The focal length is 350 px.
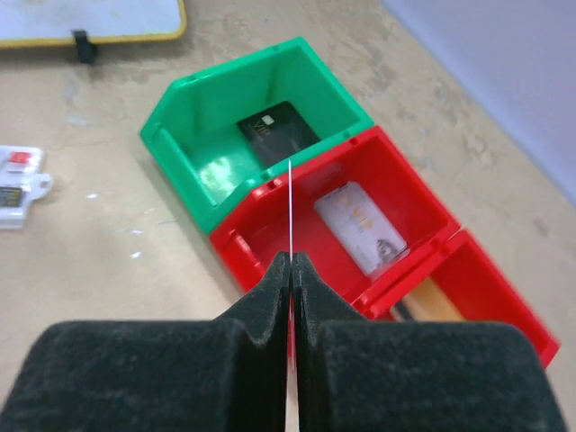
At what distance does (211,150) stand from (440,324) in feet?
1.168

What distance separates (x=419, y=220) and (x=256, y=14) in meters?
0.347

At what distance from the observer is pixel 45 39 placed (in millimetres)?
348

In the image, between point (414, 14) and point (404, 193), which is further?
point (414, 14)

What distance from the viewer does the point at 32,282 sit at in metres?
0.288

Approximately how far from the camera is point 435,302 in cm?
35.0

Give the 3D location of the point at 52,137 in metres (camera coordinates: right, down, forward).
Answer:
(-0.234, -0.081, 0.339)

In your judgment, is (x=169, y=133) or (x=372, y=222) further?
(x=372, y=222)

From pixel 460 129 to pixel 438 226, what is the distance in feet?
0.693

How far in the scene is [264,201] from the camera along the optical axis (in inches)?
11.15

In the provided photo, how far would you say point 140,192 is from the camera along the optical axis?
1.106ft

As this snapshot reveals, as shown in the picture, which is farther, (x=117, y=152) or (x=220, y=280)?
(x=117, y=152)

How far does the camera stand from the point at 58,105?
0.353 meters

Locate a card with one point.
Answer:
(292, 193)

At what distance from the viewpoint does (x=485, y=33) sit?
1.536 ft

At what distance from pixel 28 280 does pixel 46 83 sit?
0.681 ft

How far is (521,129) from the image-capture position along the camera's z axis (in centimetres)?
48.1

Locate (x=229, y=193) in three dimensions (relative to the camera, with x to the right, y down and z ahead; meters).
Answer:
(-0.065, -0.028, 0.352)
